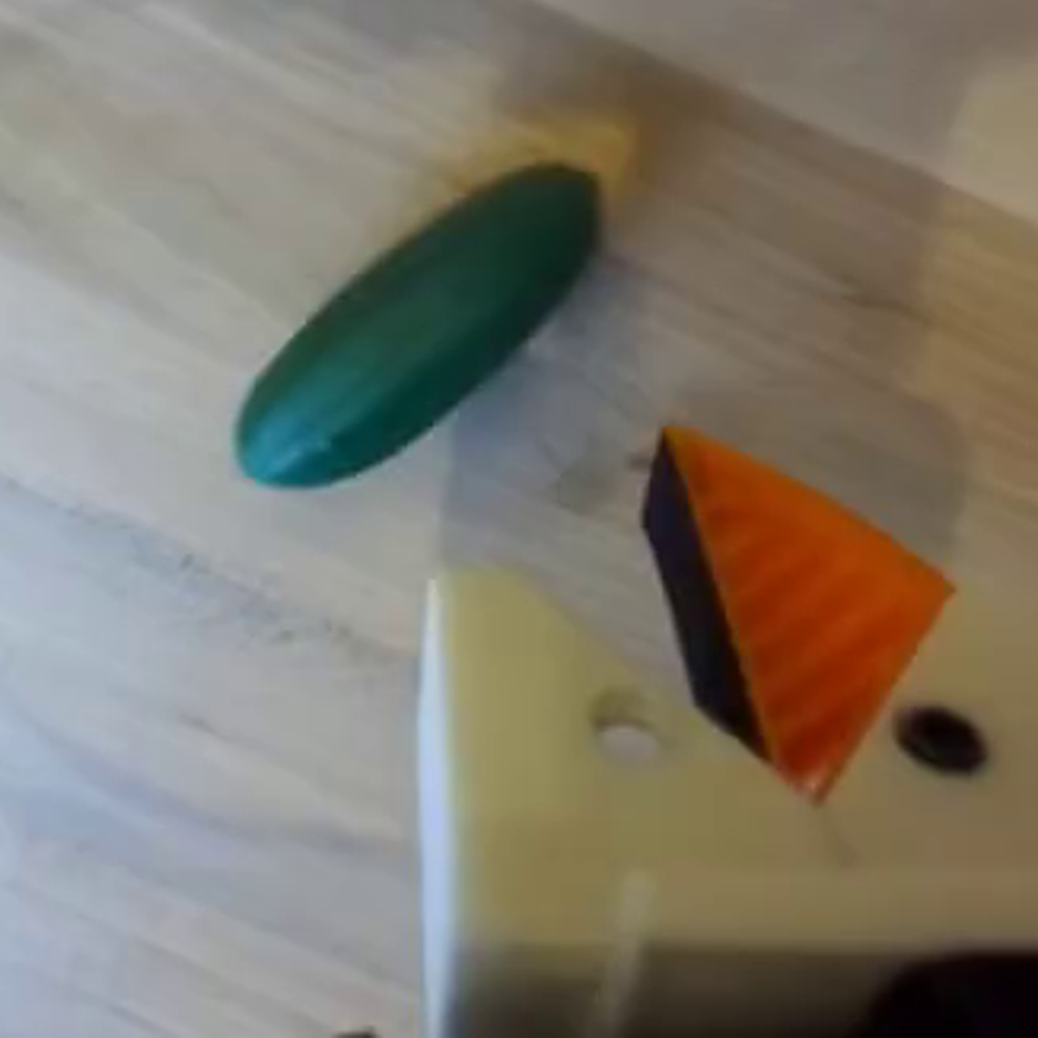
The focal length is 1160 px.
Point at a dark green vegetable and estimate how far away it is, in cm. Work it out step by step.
Pixel: (450, 304)
Edge pixels: (250, 477), (594, 179)
Apparent size = √((594 - 250)² + (477 - 179)²) = 455 px
Actual size ≈ 9.3 cm
Depth = focal length × actual size / apparent size = 1160 × 9.3 / 455 = 23.7 cm
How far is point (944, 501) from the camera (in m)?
0.248
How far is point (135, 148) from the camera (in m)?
0.267
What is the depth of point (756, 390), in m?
0.251
